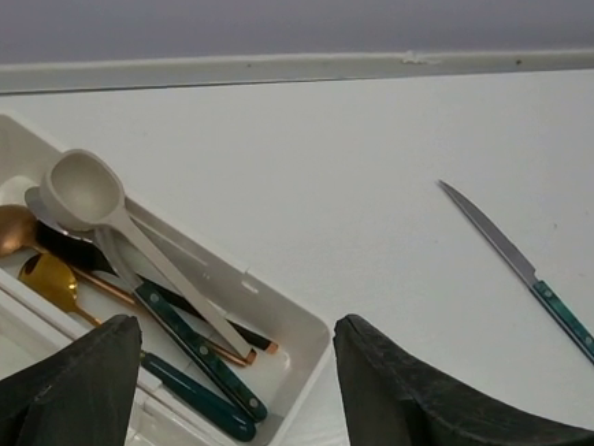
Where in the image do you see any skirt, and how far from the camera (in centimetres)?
Skirt not visible.
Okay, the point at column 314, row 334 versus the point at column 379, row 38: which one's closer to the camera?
point at column 314, row 334
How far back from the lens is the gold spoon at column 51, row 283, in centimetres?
32.9
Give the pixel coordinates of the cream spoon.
column 80, row 186
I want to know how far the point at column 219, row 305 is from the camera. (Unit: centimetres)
36.0
